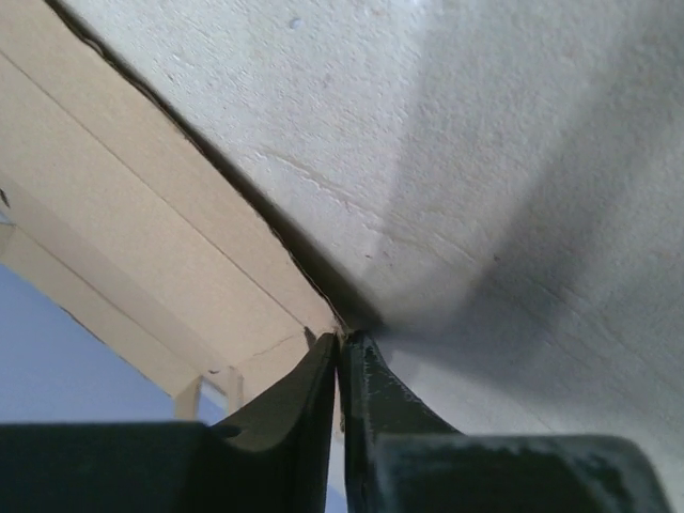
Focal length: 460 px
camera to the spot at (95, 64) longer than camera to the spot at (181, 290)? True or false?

false

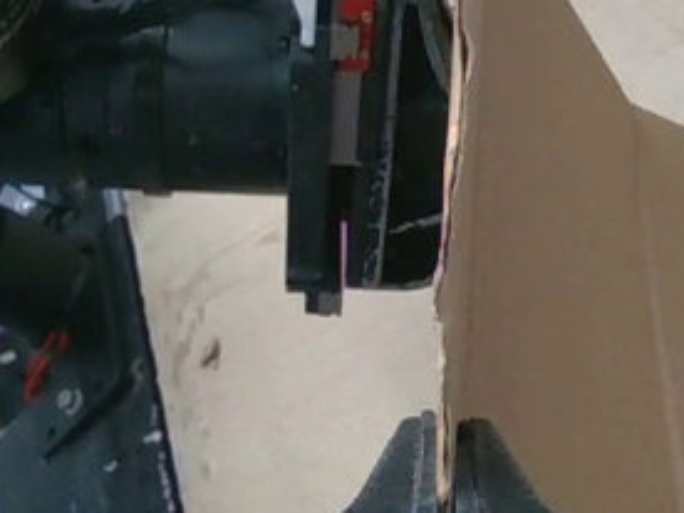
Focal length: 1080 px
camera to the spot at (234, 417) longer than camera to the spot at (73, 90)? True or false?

true

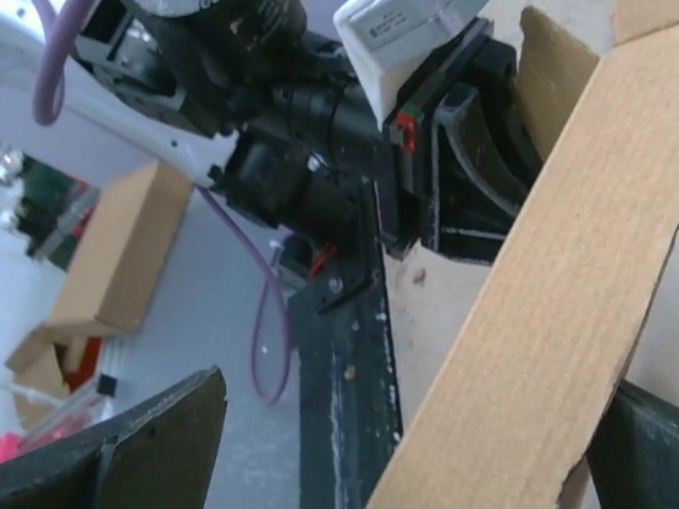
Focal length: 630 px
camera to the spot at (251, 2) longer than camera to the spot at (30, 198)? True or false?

false

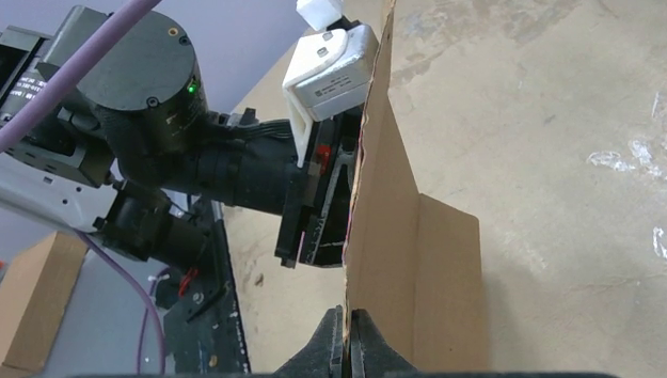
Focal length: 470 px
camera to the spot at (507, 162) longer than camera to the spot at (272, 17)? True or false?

false

